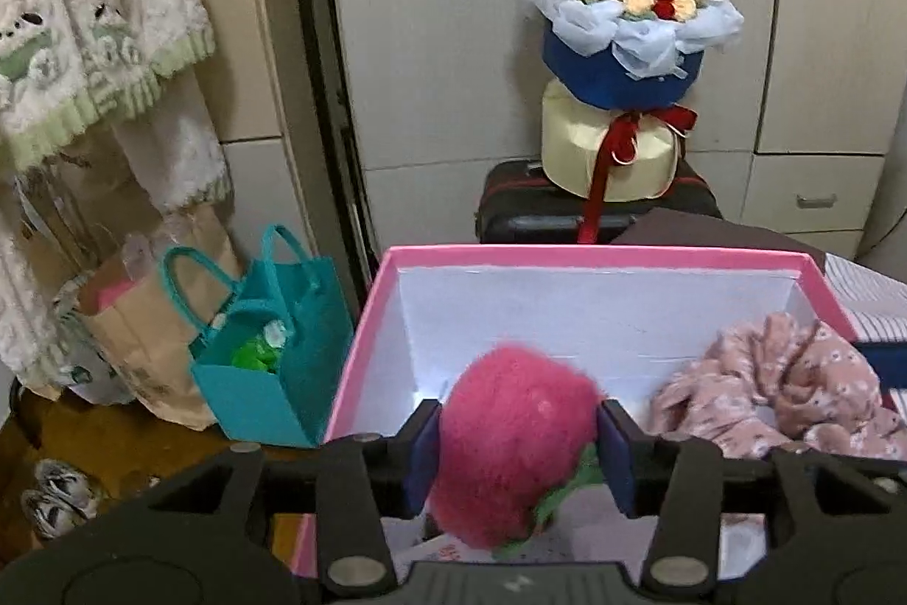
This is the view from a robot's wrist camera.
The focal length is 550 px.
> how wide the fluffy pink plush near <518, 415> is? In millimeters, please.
35
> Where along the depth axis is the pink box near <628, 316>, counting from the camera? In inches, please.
10.5
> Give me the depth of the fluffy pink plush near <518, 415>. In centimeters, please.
12.9
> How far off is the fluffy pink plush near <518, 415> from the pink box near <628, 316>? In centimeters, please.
14.8
